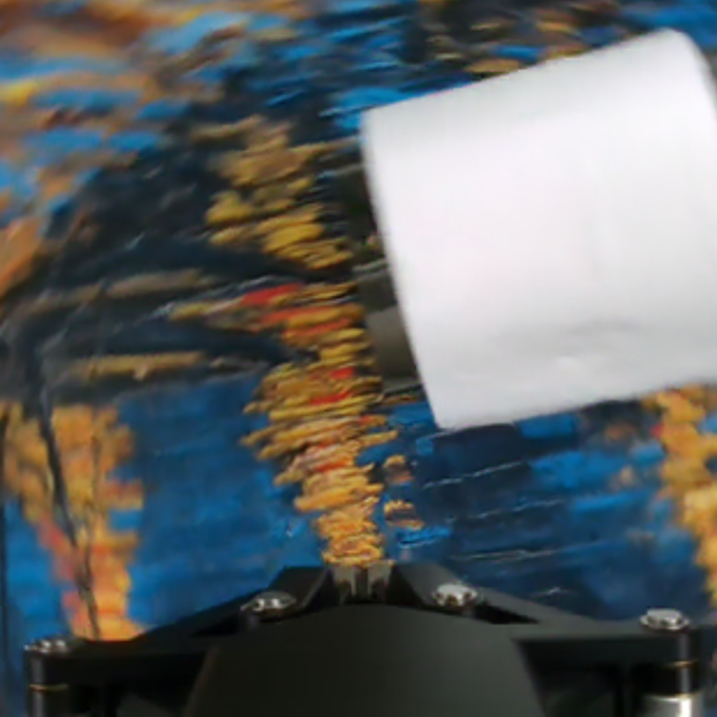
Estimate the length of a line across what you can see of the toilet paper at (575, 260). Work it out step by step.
True size ≈ 11.2 cm
Edge pixels: (525, 70), (612, 398)
Size in the image = √((612 − 525)² + (398 − 70)²) = 339 px
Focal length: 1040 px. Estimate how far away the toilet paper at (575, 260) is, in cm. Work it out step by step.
Depth = focal length × true size ÷ size in the image = 1040 × 11.2 ÷ 339 = 34.4 cm
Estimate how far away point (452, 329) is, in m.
0.328
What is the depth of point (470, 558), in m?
0.433
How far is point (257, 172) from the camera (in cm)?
44.3
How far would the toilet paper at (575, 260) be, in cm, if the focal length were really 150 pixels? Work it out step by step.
Depth = focal length × true size ÷ size in the image = 150 × 11.2 ÷ 339 = 5.0 cm
